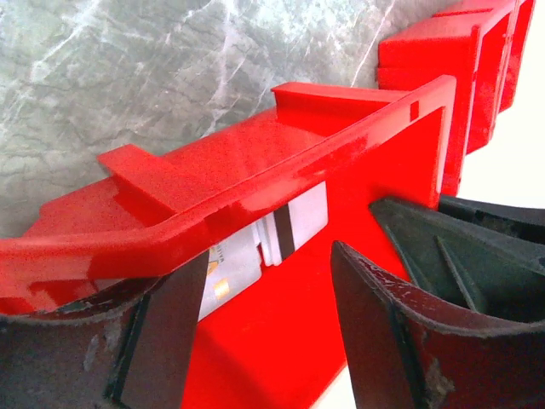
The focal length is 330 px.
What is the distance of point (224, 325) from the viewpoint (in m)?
0.180

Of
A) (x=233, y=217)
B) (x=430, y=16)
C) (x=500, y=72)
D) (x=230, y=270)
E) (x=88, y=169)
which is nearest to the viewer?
(x=233, y=217)

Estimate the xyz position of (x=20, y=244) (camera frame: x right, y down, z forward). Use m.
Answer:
(-0.061, 0.009, 0.080)

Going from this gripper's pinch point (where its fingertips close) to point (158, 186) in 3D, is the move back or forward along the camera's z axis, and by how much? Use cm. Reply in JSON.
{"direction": "back", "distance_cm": 4.2}

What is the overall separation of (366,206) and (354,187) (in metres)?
0.013

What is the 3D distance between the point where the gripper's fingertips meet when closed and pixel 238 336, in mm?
58

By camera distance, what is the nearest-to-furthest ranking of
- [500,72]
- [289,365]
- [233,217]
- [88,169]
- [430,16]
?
[233,217] → [88,169] → [289,365] → [500,72] → [430,16]

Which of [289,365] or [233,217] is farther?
[289,365]

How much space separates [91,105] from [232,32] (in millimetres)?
81

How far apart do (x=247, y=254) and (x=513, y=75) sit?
17.37 inches

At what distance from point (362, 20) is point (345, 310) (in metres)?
0.227

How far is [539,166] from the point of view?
20.94 inches

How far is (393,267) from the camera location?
0.379 feet

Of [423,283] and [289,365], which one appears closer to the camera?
[423,283]

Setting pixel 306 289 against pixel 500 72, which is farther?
pixel 500 72

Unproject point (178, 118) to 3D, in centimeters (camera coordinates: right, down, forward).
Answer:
(-4.4, -4.1, 15.6)

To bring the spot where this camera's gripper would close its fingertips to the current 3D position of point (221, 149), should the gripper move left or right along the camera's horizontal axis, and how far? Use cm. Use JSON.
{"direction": "left", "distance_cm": 2.3}

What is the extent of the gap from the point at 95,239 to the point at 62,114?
0.221 ft

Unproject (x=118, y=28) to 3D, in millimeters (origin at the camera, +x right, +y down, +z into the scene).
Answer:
(-59, -69, 127)

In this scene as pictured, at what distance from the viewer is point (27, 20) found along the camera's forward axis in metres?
0.106

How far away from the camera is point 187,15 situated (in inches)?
5.80

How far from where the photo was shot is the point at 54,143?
0.393 ft

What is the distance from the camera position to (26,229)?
119 mm

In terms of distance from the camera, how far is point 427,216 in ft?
0.536

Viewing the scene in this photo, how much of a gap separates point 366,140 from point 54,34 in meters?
0.112

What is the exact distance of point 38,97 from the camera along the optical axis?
11.3 cm

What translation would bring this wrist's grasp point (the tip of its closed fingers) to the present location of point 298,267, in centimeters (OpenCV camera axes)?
(1.5, 1.9, 5.7)
